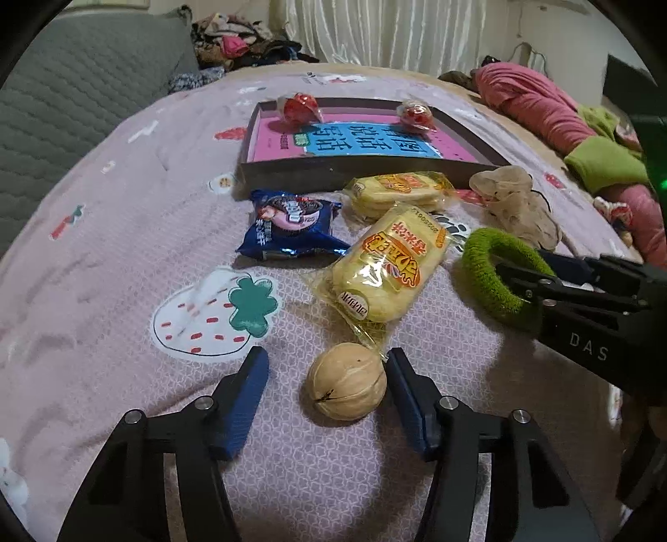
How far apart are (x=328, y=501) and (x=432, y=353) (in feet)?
0.282

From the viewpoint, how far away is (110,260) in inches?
5.79

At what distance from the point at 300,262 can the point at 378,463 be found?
0.118 meters

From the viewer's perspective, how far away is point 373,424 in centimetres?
9.8

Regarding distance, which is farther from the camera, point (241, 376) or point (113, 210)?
point (113, 210)

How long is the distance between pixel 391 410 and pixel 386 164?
195 mm

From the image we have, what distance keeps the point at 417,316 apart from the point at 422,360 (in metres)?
0.026

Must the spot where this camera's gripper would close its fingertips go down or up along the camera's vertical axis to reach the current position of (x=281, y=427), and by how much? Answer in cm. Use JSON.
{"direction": "down", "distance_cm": 2.6}

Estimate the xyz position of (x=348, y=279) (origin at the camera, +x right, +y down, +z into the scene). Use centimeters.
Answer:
(0.9, -0.3, 12.0)

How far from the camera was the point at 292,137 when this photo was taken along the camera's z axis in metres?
0.288

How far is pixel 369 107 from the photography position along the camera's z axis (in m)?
0.350

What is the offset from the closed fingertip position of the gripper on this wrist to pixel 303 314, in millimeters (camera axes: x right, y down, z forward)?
(-14, -19, 3)

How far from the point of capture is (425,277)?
0.133 metres

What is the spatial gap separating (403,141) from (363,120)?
0.087 m

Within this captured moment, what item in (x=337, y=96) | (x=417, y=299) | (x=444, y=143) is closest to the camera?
(x=417, y=299)

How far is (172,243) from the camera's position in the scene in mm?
163

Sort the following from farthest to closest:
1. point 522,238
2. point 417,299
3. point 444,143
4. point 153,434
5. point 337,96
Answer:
point 337,96
point 444,143
point 522,238
point 417,299
point 153,434

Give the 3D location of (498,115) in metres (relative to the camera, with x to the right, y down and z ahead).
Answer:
(0.566, -0.571, 0.582)

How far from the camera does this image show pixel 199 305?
13.1 cm

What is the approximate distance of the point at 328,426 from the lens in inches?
3.86

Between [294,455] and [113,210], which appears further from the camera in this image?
[113,210]

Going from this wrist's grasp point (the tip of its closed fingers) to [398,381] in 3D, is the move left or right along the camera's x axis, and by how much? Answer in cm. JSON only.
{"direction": "right", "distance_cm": 2.7}

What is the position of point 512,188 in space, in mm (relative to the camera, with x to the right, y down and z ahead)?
(154, -82, 165)

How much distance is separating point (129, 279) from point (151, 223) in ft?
0.206

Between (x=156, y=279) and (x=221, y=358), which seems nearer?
(x=221, y=358)

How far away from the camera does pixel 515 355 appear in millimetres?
115

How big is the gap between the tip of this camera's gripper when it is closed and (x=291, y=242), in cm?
6.7
